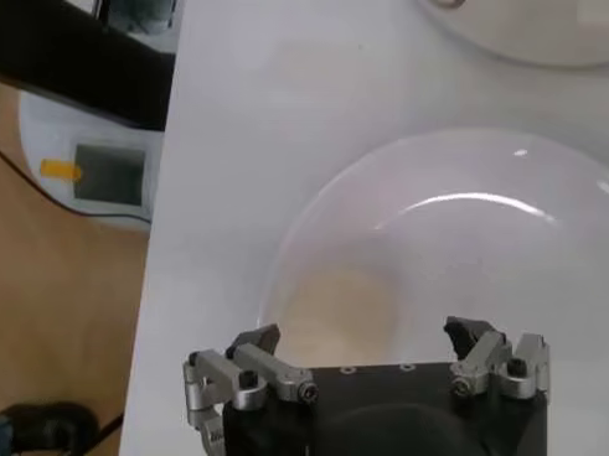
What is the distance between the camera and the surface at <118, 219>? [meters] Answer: 0.907m
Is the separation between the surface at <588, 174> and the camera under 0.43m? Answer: yes
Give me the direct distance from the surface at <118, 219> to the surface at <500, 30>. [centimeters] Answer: 83.1cm
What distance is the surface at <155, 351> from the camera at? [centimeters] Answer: 33.9cm
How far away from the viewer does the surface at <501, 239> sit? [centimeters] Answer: 29.6cm
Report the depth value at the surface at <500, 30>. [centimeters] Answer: 28.3cm
